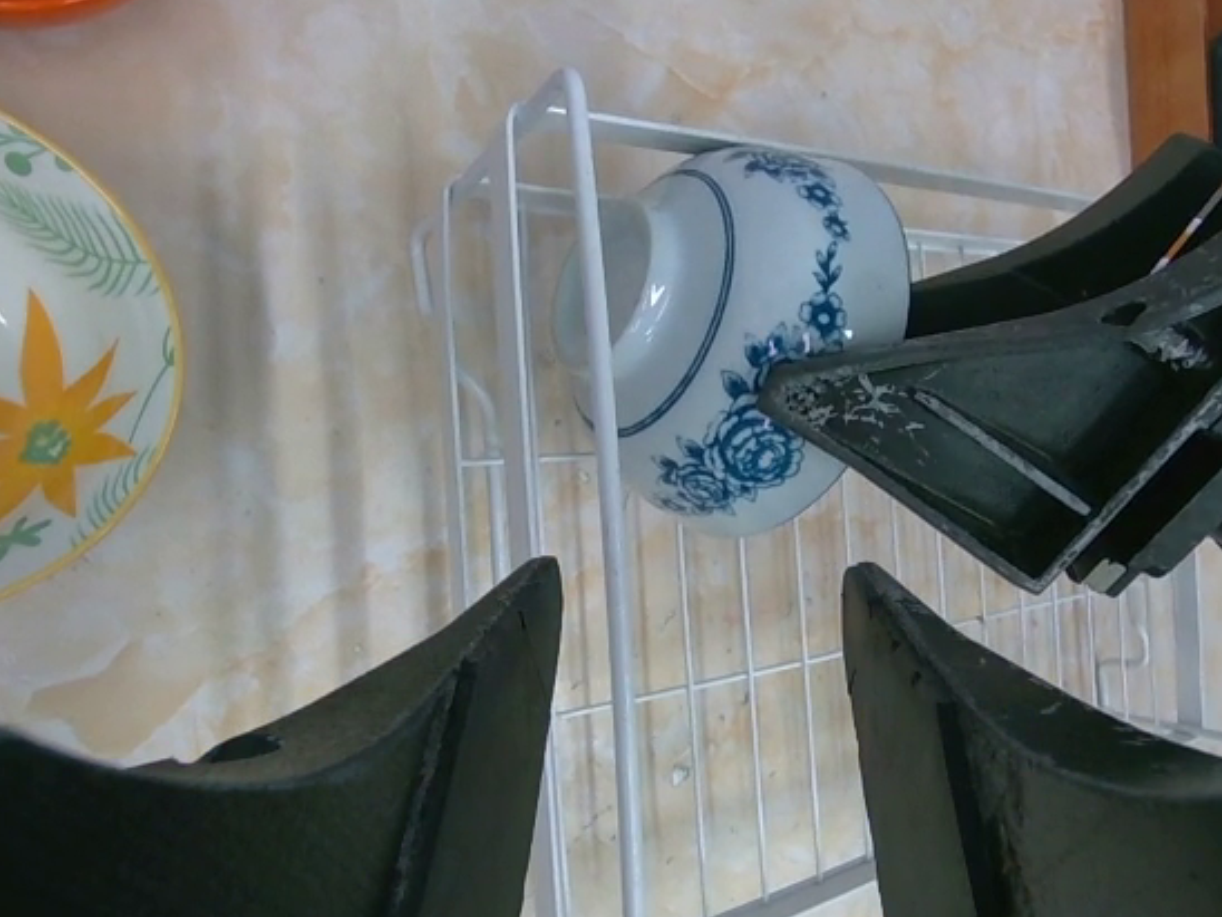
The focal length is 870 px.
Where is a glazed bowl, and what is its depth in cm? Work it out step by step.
Location: (759, 259)
Endpoints: (748, 151), (775, 525)
Size in pixels = √((775 − 748)² + (525 − 151)²) = 375 px
Physical size ≈ 9.7 cm
Distance from the camera = focal length × physical size ÷ size in pixels = 870 × 9.7 ÷ 375 = 22.5 cm
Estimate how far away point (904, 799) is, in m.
0.106
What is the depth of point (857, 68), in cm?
42.7
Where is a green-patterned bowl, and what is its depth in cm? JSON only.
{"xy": [74, 311], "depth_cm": 22.9}
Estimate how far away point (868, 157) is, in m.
0.428
